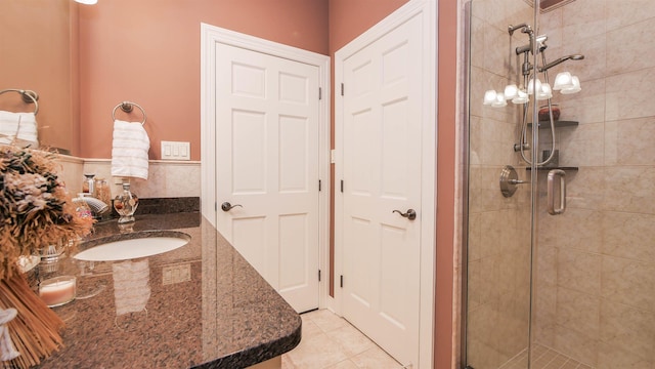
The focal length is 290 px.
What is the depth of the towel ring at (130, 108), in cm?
169.9
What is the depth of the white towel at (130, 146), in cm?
159.9
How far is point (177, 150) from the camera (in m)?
1.858
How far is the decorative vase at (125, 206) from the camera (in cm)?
152.1
